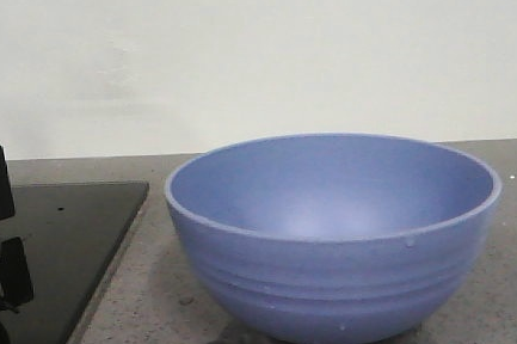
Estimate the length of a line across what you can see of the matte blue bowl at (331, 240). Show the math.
Actual size ≈ 12.2 cm
Opposite edges: (180, 241), (484, 241)
Size in pixels = 484 - 180 = 304 px
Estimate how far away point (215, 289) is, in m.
0.246
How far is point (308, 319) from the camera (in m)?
0.227
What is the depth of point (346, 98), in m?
0.583
